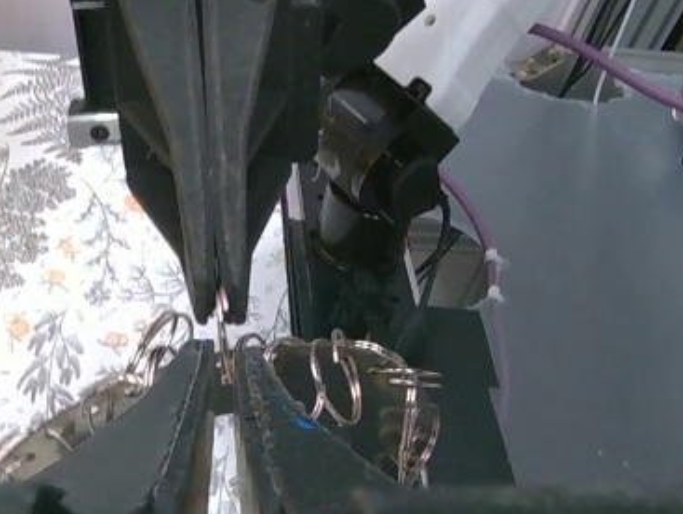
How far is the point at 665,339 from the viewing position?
21.56 inches

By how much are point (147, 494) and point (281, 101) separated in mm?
155

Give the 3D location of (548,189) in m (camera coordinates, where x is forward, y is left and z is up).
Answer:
(0.645, -0.170, 0.057)

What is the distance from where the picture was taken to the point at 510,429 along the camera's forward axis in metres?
0.467

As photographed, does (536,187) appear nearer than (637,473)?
No

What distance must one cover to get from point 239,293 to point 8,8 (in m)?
0.617

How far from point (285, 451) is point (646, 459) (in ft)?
1.445

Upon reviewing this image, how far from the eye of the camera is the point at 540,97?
0.746 m

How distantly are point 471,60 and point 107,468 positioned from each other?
38.0 cm

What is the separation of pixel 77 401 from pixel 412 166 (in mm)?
238

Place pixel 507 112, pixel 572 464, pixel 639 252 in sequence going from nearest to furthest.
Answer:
pixel 572 464 → pixel 639 252 → pixel 507 112

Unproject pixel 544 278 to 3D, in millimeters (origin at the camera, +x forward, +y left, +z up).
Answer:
(567, -147, -16)

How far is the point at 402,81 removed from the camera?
0.420 meters

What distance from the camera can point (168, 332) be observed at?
455 millimetres

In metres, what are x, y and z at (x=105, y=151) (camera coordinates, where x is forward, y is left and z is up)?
(0.568, 0.190, 0.085)

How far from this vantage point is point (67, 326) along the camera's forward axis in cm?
44.5

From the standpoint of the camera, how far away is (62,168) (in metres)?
0.545

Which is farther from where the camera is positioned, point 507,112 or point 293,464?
point 507,112

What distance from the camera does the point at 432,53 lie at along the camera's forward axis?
416 mm

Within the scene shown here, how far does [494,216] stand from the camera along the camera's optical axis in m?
0.606

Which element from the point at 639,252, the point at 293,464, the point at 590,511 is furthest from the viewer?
the point at 639,252

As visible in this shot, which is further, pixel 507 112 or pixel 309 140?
pixel 507 112

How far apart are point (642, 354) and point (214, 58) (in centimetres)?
44.6
